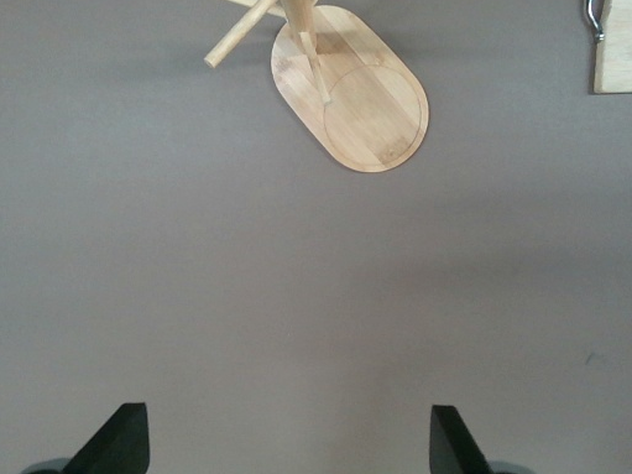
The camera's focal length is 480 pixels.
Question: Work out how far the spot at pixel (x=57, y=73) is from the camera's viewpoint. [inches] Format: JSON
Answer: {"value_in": 23.9}

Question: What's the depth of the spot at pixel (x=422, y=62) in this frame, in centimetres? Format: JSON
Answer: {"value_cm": 59.1}

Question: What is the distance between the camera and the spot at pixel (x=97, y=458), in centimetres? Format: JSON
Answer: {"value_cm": 11.6}

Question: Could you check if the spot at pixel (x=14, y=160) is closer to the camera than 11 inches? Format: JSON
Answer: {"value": false}

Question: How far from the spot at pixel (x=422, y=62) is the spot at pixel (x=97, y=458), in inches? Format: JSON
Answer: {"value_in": 22.7}

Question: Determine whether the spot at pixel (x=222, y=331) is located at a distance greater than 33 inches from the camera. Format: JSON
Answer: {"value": false}

